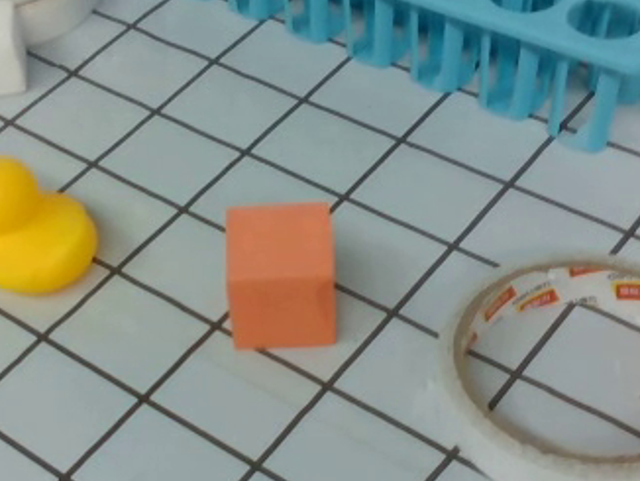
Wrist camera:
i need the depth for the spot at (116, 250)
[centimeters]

It's roughly 45.1 centimeters from the lens.

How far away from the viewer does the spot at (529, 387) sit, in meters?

The spot at (529, 387) sits about 0.399 meters away.

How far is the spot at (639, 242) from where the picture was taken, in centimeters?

Around 44.6 centimeters.

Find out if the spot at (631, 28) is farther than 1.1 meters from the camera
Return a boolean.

false

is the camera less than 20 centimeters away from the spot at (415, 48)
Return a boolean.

false

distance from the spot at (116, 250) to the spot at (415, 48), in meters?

Just about 0.153 meters.

